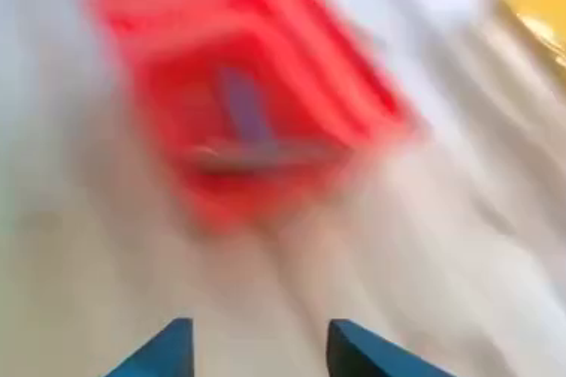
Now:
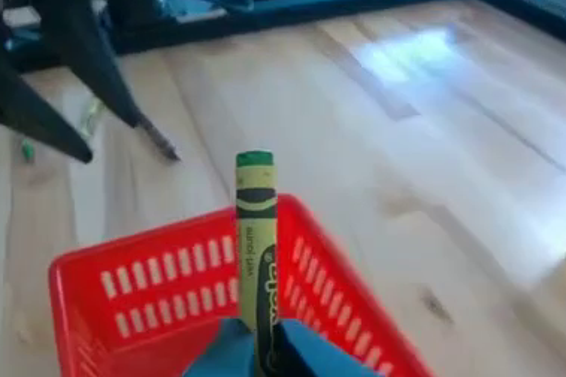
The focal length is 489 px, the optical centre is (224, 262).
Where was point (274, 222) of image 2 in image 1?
out of view
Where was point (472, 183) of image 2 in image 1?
out of view
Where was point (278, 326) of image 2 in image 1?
on the gripper
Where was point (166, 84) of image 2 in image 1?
out of view
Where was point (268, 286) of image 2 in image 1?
moved
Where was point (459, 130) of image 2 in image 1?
out of view
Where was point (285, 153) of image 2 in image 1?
out of view
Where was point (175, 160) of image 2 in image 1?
out of view
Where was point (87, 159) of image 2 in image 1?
out of view
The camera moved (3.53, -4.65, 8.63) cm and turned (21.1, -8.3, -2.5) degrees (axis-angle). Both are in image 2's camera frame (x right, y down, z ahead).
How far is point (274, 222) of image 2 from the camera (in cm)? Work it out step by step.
Same point in image 1: out of view, so can't triangulate
Depth: about 10.1 cm
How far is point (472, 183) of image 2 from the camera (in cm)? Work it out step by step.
Same point in image 1: out of view, so can't triangulate
Depth: about 30.9 cm
